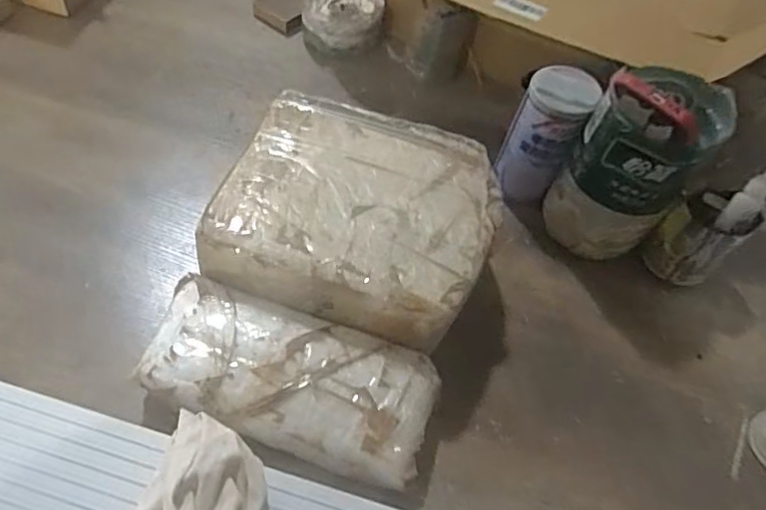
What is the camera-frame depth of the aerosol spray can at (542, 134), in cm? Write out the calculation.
Opposite edges: (582, 69), (505, 200)
Actual size across the view: about 15.0 cm
Apparent size = sqrt((582 - 505)^2 + (200 - 69)^2) = 152 px
Focal length: about 590 px
Distance = focal length * actual size / apparent size = 590 * 15.0 / 152 = 58.2 cm
